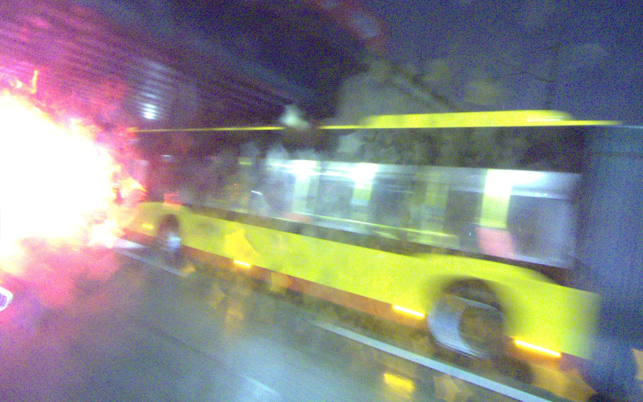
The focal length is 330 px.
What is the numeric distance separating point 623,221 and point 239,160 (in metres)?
5.36

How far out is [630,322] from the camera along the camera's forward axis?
3.13 metres

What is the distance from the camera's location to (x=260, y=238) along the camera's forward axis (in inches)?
221

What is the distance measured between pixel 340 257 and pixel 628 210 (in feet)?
10.5

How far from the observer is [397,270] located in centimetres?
431

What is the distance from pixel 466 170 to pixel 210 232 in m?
4.55

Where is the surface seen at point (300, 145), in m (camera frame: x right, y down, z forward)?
(-0.36, -1.00, 5.37)

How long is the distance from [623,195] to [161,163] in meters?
7.73

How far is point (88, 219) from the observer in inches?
526

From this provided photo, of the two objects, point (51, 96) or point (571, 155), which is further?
point (51, 96)

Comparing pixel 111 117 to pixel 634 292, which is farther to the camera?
pixel 111 117

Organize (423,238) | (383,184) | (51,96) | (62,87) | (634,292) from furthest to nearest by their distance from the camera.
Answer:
(51,96)
(62,87)
(383,184)
(423,238)
(634,292)

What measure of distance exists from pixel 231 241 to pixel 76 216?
456 inches

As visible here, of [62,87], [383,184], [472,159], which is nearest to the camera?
[472,159]

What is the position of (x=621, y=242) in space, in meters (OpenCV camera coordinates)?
(2.90, 0.30, 3.21)

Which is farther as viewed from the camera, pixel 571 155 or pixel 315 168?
pixel 315 168

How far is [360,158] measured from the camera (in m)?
4.74

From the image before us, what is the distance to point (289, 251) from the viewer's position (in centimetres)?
524

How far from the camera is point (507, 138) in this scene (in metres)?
3.68

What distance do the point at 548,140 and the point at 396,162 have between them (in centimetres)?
169

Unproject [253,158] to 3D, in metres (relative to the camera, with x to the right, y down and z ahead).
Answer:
(-1.25, -0.88, 5.89)

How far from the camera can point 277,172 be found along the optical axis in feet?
25.1

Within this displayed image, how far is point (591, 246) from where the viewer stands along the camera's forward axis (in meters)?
3.30
